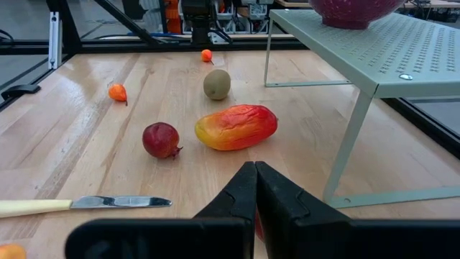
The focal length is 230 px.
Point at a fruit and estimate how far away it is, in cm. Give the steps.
Position in the image: (235, 128)
Edge pixels: (200, 140), (274, 115)
Size in pixels = sqrt((274 - 200)^2 + (140 - 115)^2) = 78 px
Physical size: about 11.5 cm
Depth = focal length * physical size / size in pixels = 230 * 11.5 / 78 = 33.9 cm
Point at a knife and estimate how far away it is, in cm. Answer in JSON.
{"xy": [26, 207], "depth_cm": 24.7}
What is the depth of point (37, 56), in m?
0.654
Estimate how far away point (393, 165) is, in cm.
32.3
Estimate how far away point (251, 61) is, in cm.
64.8
